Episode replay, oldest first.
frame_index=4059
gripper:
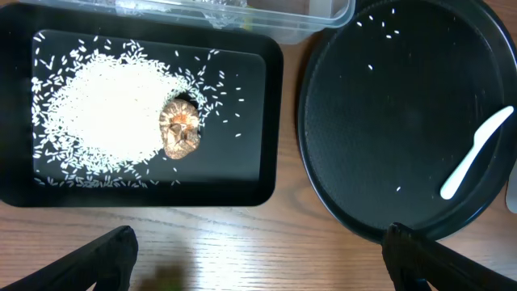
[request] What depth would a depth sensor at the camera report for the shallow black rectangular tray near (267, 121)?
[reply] 0.323 m
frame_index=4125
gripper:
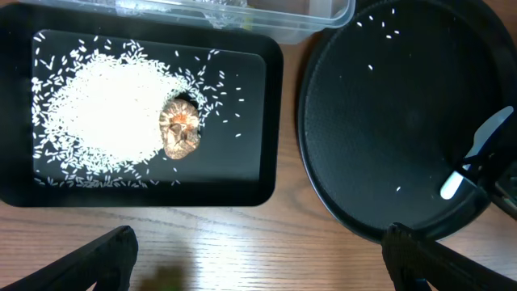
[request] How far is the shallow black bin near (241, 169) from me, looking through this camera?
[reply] 0.327 m
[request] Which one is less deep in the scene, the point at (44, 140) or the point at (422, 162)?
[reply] the point at (44, 140)
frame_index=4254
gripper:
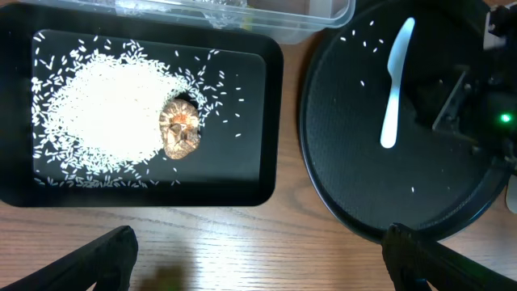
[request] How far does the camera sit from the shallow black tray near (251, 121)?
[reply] 0.323 m
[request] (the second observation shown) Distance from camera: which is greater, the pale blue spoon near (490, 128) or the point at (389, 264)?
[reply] the pale blue spoon near (490, 128)
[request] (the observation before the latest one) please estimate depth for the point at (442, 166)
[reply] 0.390 m
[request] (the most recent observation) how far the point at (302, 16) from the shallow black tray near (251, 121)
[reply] 0.135 m
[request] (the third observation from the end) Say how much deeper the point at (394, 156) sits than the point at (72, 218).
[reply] 0.081 m
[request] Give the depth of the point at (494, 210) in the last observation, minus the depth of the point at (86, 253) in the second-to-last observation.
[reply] 0.352 m
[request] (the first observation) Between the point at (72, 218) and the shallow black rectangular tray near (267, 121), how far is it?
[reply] 0.247 m
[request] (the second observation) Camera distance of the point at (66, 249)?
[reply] 0.291 m
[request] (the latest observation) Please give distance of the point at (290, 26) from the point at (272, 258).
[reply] 0.279 m
